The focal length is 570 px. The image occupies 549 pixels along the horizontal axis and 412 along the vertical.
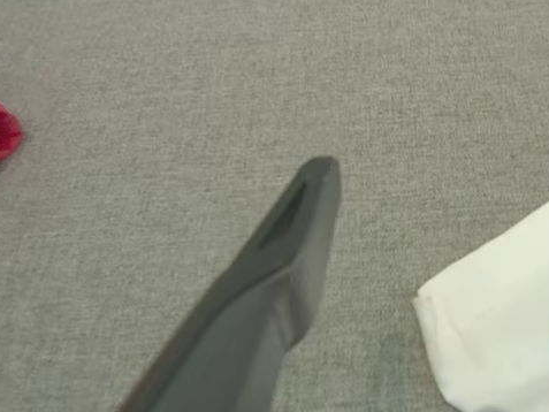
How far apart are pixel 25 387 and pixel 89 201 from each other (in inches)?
2.41

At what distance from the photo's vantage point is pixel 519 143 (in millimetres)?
182

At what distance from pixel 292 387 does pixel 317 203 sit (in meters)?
0.086

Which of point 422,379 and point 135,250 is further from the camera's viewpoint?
point 135,250

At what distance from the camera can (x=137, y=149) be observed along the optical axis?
0.226 m

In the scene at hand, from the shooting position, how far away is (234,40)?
247 millimetres

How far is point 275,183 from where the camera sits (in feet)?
0.657

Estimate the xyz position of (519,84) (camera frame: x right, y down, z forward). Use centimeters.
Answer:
(9.1, -4.6, 19.5)

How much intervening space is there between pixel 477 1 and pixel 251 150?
117 millimetres

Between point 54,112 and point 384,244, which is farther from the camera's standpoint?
point 54,112

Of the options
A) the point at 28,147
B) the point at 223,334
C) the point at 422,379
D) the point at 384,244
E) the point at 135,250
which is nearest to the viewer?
the point at 223,334

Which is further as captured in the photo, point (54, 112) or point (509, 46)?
point (54, 112)

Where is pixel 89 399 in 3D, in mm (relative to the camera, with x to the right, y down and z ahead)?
(-49, 53, 180)

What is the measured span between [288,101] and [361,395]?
0.112 m

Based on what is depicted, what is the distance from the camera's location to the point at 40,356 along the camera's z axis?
19.1cm

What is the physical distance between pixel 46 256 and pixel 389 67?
135mm

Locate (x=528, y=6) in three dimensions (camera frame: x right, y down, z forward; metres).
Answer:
(0.107, -0.086, 0.218)

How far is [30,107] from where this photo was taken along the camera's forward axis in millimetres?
254

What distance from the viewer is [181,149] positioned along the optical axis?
0.722 ft

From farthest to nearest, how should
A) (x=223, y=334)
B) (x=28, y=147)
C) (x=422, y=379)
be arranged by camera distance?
(x=28, y=147), (x=422, y=379), (x=223, y=334)

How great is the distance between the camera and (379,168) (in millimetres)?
192

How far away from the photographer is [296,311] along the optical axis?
0.086 meters

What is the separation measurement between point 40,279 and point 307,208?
0.139 metres
